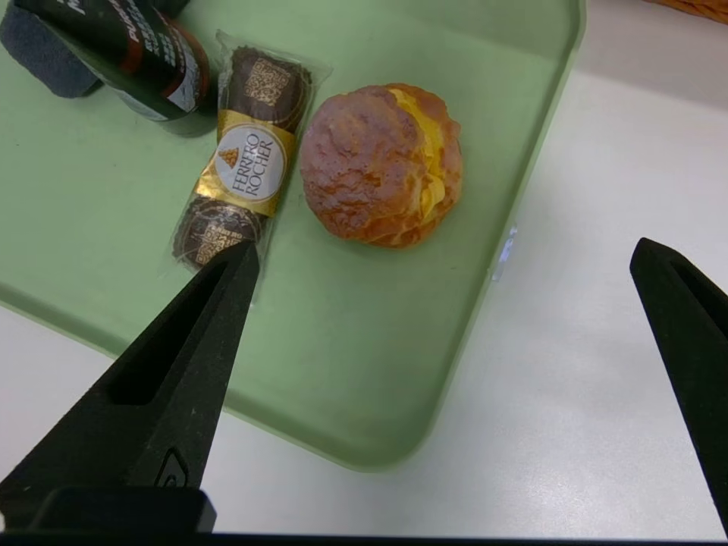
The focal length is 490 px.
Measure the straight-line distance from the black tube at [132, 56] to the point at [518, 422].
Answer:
0.234 meters
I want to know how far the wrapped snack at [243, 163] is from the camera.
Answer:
0.239 meters
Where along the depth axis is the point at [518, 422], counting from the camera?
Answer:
0.233 meters
